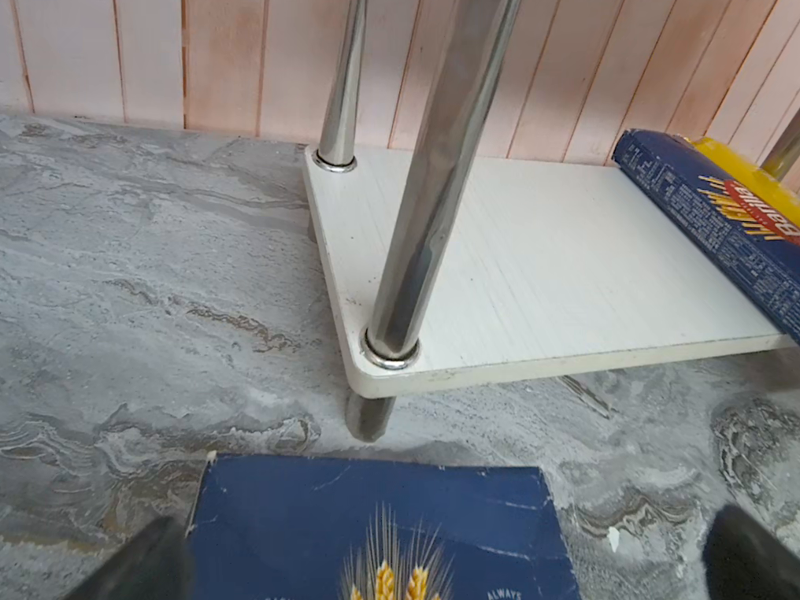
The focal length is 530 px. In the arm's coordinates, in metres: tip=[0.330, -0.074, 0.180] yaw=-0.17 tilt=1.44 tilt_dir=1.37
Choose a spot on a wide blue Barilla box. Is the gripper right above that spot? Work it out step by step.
Wide blue Barilla box: at (383, 594)
Going straight down, the gripper lands: below the picture
Error right in the picture ≈ 0.003 m
Error up in the picture ≈ 0.031 m
Picture right, in the arm's axes = (cos(yaw), sin(yaw)) = (cos(-0.17), sin(-0.17)) = (0.986, -0.169)
Picture up, in the arm's axes = (-sin(yaw), cos(yaw)) = (0.169, 0.986)
Move = error right × picture right + error up × picture up = 0.003 × (0.986, -0.169) + 0.031 × (0.169, 0.986) = (0.008, 0.030) m
Goal = tip + move = (0.330, -0.074) + (0.008, 0.030) = (0.338, -0.044) m
Length of the move = √(0.008² + 0.030²) = 0.031 m
Lined up (within 0.02 m)? 0.031 ≥ 0.02, so no
